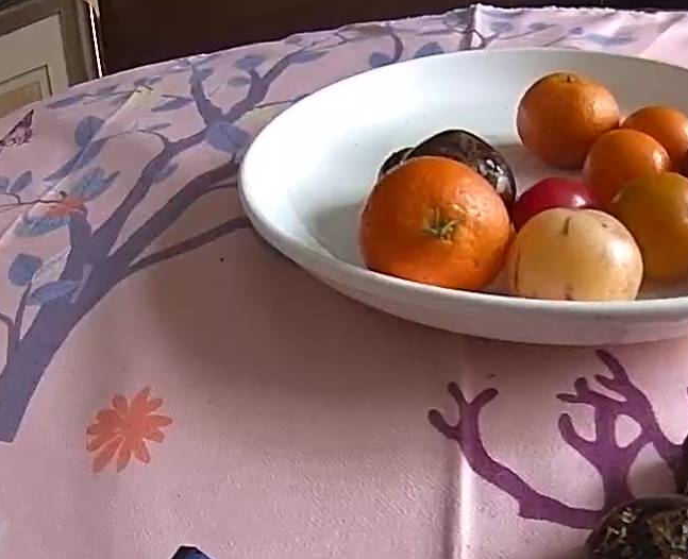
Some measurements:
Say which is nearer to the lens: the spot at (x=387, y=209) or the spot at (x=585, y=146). spot at (x=387, y=209)
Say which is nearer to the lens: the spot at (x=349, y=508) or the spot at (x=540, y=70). spot at (x=349, y=508)
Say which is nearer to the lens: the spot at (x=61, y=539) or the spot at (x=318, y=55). spot at (x=61, y=539)
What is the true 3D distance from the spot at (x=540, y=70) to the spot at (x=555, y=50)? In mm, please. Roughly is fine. 17
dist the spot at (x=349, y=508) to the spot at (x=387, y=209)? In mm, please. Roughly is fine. 83
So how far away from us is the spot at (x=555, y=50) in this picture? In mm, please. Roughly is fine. 352
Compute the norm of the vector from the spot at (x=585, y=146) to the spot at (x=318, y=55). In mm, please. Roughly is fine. 272
